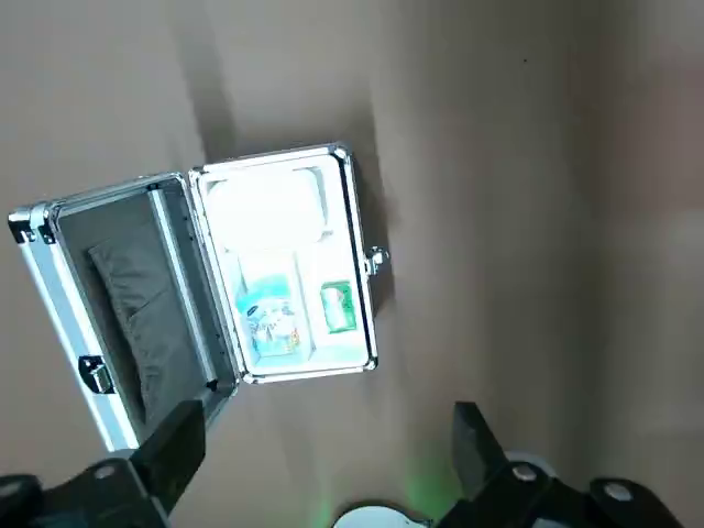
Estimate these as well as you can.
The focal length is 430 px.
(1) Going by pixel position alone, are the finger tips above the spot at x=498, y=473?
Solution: Yes.
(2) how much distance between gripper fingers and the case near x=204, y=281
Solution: Roughly 351 mm.
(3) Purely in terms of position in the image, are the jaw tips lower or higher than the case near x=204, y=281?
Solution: Lower.
